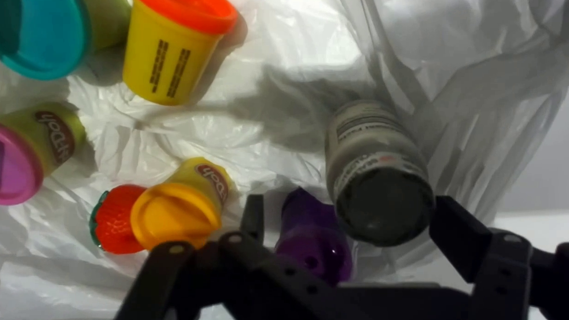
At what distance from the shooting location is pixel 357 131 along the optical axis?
0.517 feet

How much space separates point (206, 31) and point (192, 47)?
0.40 inches

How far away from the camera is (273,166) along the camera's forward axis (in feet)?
0.69

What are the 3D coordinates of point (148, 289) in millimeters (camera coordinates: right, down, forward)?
(-37, 35, 91)

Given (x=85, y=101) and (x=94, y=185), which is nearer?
(x=85, y=101)

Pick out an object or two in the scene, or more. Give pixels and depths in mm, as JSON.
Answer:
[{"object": "dark-lidded jar", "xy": [374, 137], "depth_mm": 149}]

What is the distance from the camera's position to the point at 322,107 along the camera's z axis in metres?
0.20

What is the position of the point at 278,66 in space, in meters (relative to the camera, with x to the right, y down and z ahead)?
(-0.003, -0.053, 0.191)

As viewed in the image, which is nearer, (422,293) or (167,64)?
(422,293)

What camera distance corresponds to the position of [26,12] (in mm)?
147

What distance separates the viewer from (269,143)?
20.7 cm

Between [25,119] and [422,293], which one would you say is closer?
[422,293]

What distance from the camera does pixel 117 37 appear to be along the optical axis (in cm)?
17.4

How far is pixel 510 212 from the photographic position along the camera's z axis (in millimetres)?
230

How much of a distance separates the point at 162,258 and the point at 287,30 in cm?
13.4

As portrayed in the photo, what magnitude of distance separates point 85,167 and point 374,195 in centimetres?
19.8

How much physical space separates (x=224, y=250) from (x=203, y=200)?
0.08 m

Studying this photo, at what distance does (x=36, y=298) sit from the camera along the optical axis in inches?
8.22
